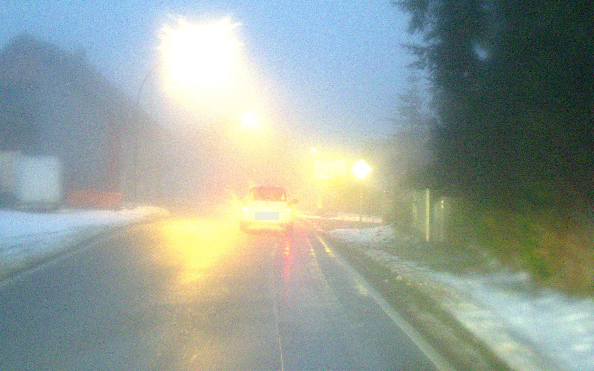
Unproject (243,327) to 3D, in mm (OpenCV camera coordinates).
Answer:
(-500, 1397, 10200)

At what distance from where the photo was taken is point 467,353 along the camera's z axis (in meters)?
8.97

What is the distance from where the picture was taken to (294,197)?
101 feet

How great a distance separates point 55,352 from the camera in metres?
8.63

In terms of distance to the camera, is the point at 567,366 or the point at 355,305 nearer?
the point at 567,366

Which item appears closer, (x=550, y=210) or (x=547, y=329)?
(x=547, y=329)

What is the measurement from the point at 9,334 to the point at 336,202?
22874 millimetres

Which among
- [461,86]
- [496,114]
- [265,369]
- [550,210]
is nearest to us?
[265,369]

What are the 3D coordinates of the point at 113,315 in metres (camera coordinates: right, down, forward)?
(-1.87, 1.36, 10.92)

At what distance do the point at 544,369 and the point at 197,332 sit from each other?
136 inches

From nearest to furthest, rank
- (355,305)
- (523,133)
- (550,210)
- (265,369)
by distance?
(265,369)
(550,210)
(523,133)
(355,305)

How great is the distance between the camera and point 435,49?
20.5 meters

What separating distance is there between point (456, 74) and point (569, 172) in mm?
9758

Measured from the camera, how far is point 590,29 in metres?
10.1

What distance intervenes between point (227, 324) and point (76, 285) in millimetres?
3879

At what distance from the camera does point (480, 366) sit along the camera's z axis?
8.46 meters

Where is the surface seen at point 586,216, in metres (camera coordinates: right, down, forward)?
(3.09, 0.37, 11.23)

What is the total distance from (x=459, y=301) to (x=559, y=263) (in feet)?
4.10

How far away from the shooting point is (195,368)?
8.13m

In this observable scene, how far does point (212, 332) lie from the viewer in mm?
10058

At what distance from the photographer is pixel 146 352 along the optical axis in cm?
868

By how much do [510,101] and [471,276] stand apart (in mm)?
2562

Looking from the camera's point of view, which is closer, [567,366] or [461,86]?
[567,366]
